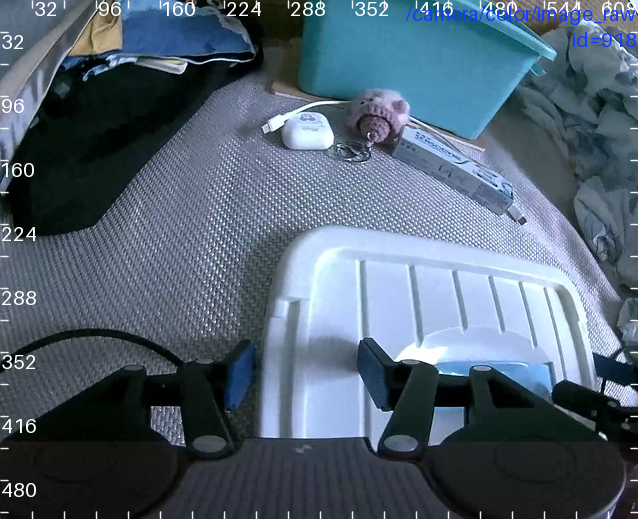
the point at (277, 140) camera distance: 26.6 cm
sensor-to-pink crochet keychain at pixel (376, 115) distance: 26.0 cm
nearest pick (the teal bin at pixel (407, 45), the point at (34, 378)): the point at (34, 378)
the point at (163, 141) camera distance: 22.8 cm
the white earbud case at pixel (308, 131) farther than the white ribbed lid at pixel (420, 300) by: 6.2 cm
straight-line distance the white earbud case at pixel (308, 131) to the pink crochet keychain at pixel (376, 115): 6.1 cm
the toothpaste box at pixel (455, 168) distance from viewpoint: 26.5 cm
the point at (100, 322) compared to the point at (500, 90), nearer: the point at (100, 322)
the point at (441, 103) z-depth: 30.3 cm
